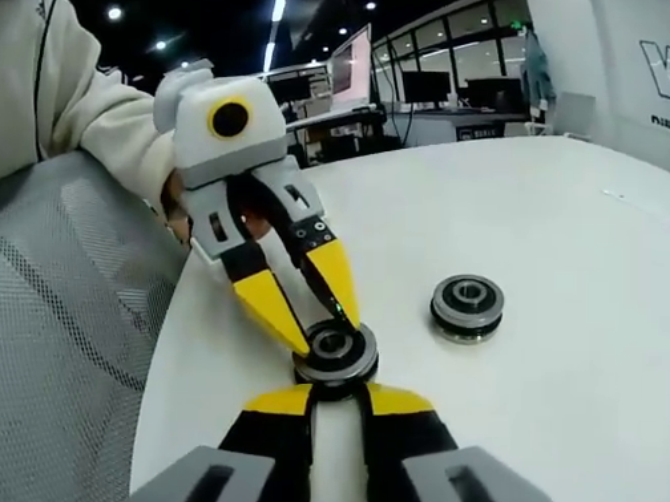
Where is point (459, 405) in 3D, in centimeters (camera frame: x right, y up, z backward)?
(5.6, -6.9, -10.4)

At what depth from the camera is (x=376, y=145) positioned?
267.0cm

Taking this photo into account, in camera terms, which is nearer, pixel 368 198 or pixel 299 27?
pixel 368 198

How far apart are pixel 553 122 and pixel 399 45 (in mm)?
3724

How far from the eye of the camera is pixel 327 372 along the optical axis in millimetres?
117

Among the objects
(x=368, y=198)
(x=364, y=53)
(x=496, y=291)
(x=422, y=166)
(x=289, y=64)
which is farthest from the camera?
(x=289, y=64)

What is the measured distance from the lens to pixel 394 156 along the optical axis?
0.579 metres

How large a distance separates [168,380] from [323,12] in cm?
84.4

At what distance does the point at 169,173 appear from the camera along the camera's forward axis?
0.709 ft

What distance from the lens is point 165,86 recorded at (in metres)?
0.137

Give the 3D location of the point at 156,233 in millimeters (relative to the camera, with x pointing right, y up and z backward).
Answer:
(-211, 22, -285)

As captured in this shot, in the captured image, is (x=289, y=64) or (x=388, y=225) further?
(x=289, y=64)

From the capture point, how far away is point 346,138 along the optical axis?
11.391 feet

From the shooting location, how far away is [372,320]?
0.165 metres

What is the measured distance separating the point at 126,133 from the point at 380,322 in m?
0.308

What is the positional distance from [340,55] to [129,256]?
2.924ft

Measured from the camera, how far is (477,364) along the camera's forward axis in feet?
0.396

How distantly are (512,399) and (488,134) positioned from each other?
92.99 inches

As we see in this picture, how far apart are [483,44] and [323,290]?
423.6 centimetres

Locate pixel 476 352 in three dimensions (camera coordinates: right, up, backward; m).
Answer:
(0.074, -0.053, -0.127)

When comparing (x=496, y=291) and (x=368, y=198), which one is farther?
(x=368, y=198)

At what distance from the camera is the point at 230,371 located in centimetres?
14.5

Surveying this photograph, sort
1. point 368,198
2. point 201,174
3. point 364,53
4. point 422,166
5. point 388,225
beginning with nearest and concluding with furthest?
point 201,174
point 388,225
point 368,198
point 422,166
point 364,53
